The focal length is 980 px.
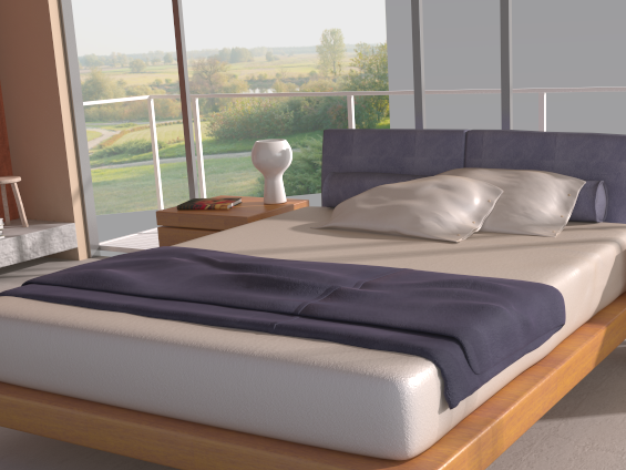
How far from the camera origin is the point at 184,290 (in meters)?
3.42

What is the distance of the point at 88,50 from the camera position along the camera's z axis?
23123 mm

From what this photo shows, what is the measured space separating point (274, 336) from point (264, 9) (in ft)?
72.1

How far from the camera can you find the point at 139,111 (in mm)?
23661

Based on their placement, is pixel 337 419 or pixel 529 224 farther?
pixel 529 224

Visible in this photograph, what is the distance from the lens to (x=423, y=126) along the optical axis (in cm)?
542

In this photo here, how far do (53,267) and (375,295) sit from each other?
4.15 meters

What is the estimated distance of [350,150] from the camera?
5188 mm

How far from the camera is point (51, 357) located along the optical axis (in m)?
3.23

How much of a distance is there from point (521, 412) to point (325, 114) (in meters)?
22.3

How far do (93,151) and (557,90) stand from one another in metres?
19.0

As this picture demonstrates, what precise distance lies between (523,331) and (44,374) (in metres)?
1.57

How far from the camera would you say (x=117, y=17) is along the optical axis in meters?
23.2

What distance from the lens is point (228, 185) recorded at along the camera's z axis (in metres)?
24.6

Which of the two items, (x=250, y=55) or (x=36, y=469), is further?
(x=250, y=55)

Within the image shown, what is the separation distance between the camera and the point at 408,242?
13.7 feet

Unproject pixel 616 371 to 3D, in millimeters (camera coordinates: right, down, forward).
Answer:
(1283, 577, 4073)

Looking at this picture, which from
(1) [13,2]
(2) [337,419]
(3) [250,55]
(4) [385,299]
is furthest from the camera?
(3) [250,55]

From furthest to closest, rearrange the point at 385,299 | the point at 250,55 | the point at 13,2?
1. the point at 250,55
2. the point at 13,2
3. the point at 385,299

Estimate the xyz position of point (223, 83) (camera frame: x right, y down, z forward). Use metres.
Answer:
(-2.15, -3.64, 24.12)

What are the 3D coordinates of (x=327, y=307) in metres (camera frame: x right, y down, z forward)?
(0.05, 0.23, 3.07)

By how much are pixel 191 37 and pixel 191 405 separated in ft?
70.8
